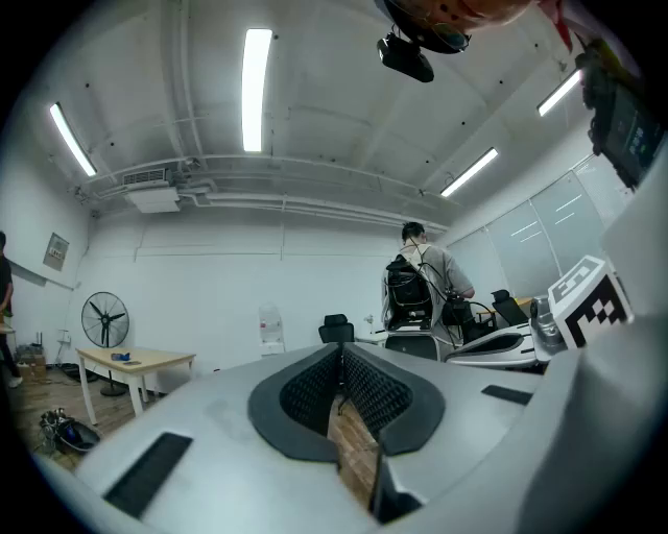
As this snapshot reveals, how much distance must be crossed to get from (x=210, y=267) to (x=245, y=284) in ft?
1.968

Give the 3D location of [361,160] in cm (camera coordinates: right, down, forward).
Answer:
(44.3, -186.6, 242.2)

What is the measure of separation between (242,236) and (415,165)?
3549mm

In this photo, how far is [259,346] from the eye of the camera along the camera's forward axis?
1.600 meters

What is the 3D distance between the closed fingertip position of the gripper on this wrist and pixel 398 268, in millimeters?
811

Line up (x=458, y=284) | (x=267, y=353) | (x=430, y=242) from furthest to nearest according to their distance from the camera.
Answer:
(x=430, y=242), (x=267, y=353), (x=458, y=284)

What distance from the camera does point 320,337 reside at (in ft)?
6.674

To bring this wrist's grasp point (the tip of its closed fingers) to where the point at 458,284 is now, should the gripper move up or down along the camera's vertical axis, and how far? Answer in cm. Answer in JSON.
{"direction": "down", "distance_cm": 5.6}

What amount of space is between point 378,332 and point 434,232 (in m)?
2.717

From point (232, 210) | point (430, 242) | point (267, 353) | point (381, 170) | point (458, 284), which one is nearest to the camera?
point (458, 284)

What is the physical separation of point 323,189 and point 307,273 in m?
1.708

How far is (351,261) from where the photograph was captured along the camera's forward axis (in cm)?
274.0

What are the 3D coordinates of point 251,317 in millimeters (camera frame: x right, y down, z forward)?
(-1145, 688, 1906)

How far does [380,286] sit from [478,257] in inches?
88.54

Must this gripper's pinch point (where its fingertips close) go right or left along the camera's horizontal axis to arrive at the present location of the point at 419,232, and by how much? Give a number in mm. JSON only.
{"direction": "right", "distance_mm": 597}

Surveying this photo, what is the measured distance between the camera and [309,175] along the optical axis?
7.437 ft

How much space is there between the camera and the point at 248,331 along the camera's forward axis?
6.028 feet

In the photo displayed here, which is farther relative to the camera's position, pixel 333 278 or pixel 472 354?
pixel 333 278

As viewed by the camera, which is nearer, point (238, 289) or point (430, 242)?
point (238, 289)

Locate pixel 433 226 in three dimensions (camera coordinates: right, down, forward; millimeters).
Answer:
(2230, -913, 3212)

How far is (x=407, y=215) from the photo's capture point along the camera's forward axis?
2961 mm

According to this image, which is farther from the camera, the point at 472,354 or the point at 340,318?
the point at 340,318

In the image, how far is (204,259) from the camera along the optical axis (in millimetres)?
1907

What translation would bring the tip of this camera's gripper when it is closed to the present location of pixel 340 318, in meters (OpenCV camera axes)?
(0.058, 0.716, 2.132)

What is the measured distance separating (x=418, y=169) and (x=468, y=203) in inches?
56.13

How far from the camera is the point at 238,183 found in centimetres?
228.4

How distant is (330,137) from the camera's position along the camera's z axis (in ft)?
6.897
